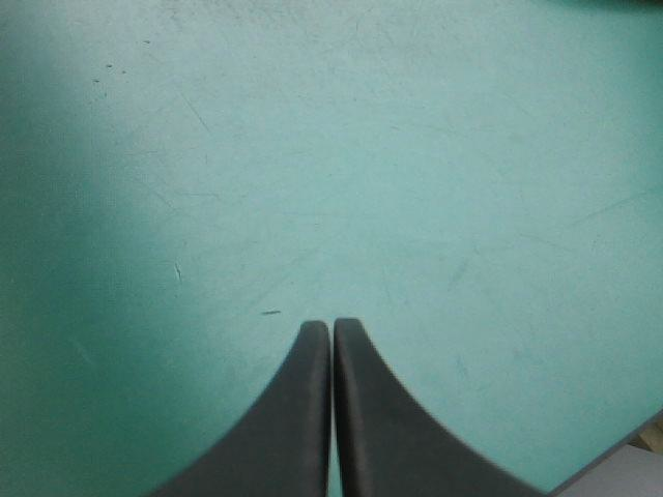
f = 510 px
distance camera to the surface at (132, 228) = 26.4 cm.
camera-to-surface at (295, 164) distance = 28.9 cm.
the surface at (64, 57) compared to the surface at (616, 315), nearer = The surface at (616, 315).
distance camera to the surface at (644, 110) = 32.4 cm.
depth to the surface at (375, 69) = 32.5 cm.
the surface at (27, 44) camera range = 31.4 cm.
